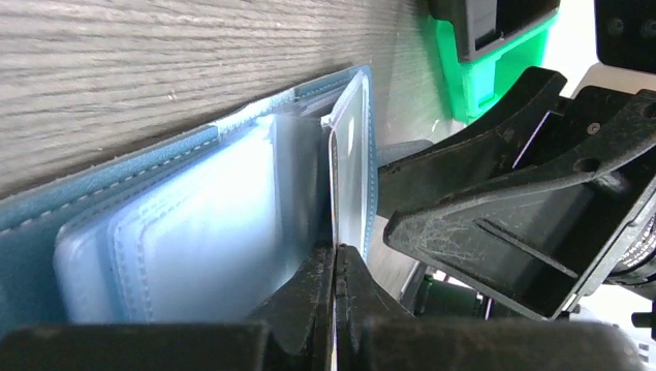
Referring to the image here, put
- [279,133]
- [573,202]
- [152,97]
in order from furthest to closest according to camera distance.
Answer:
[573,202]
[279,133]
[152,97]

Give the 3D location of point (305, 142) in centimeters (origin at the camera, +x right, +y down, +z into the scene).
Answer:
(-0.6, -1.2, 12.7)

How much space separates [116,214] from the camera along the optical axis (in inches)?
2.85

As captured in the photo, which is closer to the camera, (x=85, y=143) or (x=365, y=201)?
(x=85, y=143)

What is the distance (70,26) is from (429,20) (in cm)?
27.4

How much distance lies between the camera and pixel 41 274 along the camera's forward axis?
2.64 inches

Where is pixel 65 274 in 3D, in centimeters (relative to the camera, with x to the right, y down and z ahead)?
(-3.9, 1.3, 6.6)

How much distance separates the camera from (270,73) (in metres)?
0.126

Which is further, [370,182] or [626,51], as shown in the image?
[626,51]

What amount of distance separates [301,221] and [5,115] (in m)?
0.082

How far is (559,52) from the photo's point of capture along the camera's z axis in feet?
2.002

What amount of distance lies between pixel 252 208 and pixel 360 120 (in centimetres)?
6.6

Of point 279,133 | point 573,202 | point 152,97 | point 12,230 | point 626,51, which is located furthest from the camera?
point 626,51

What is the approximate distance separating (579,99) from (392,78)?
0.308ft

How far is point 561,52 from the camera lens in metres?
0.609

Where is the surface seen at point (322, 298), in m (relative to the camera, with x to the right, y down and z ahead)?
(-0.001, 0.024, 0.095)

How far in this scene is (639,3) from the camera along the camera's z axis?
19.4cm

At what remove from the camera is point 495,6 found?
0.254m

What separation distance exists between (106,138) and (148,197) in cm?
1.3

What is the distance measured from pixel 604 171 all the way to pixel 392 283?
230mm

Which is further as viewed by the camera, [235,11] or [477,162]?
[477,162]

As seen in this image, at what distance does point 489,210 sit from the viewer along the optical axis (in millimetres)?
165

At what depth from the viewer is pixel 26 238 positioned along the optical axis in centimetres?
6.5
